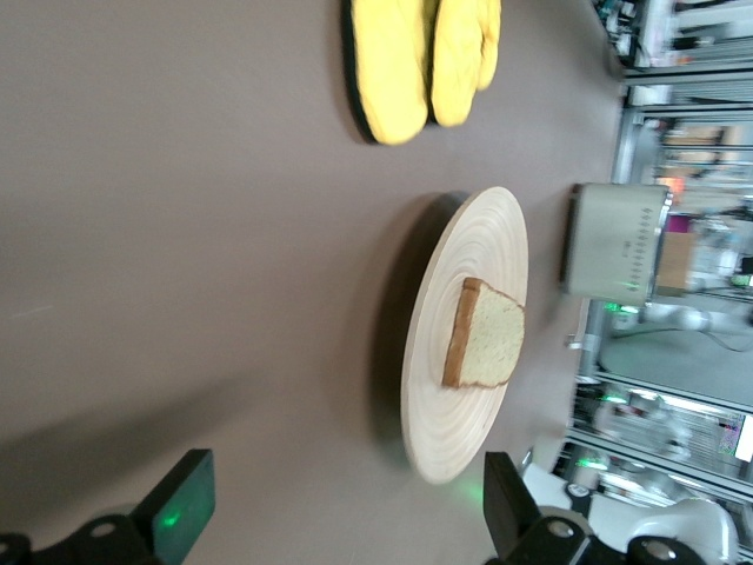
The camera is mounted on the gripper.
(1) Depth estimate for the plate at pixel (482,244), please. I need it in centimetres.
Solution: Approx. 43.6 centimeters
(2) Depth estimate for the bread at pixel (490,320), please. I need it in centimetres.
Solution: Approx. 43.8 centimeters
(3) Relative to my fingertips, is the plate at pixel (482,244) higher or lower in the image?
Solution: Higher
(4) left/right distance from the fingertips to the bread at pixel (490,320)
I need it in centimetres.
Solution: Right 11.5 centimeters
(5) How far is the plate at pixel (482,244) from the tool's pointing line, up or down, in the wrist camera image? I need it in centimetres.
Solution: Up 8.0 centimeters
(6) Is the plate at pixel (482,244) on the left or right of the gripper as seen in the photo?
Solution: Right
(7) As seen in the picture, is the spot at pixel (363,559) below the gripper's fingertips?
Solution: Yes
